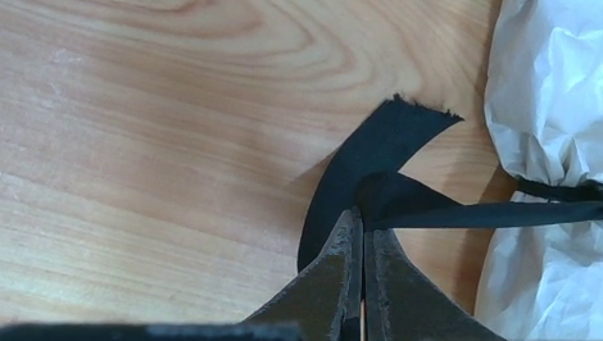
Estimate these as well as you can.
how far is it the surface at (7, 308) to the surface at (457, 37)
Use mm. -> 181 mm
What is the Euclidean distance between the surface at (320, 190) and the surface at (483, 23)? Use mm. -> 91 mm
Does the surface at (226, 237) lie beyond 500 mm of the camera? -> nope
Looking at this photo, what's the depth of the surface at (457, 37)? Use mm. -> 209 mm
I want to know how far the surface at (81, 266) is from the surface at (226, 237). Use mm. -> 47 mm
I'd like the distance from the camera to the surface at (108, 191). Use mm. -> 187 mm
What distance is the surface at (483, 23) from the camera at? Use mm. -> 210 mm
